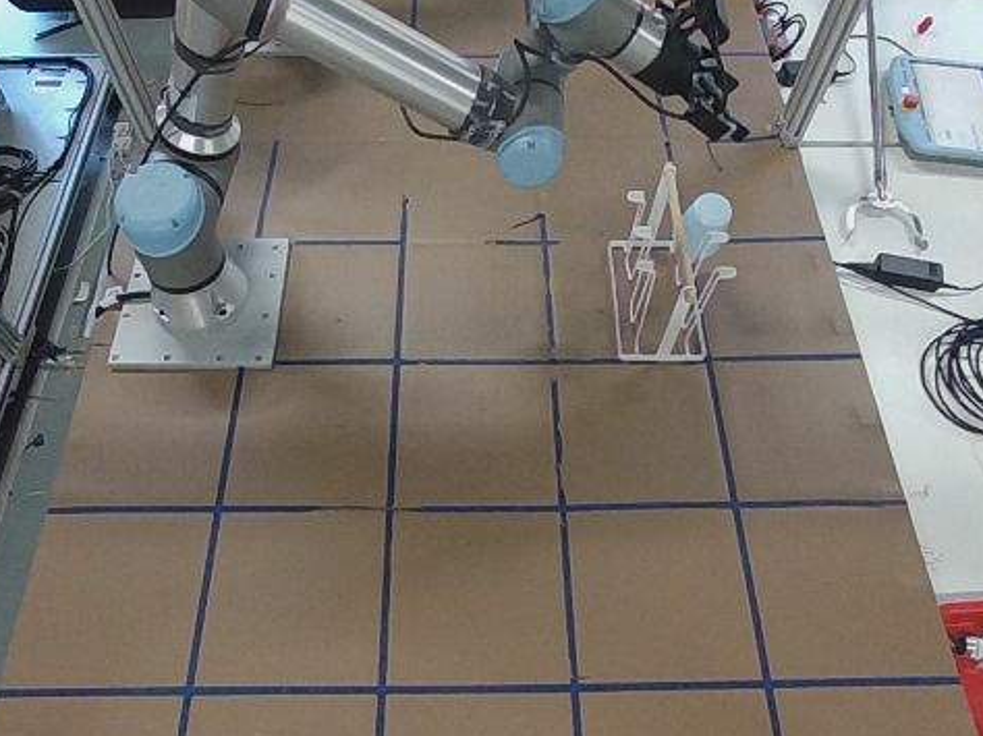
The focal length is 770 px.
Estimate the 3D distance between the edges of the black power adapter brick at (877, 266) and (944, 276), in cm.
11.2
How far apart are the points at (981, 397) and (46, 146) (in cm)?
250.4
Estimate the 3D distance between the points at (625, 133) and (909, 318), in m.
0.59
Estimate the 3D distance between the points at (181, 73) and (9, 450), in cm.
143.5
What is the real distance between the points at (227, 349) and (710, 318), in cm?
75.8
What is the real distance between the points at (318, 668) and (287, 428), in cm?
34.9
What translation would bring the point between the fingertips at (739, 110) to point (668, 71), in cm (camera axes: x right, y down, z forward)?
-11.8, -1.2, -9.4
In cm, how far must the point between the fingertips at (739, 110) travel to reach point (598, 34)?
25.3
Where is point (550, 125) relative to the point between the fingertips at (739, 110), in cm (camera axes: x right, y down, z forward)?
-26.6, 7.5, -15.6
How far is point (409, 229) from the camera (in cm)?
131.2
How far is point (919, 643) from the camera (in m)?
0.96
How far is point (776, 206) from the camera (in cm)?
132.9
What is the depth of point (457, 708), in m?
0.94
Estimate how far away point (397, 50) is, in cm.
79.3
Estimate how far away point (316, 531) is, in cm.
104.8
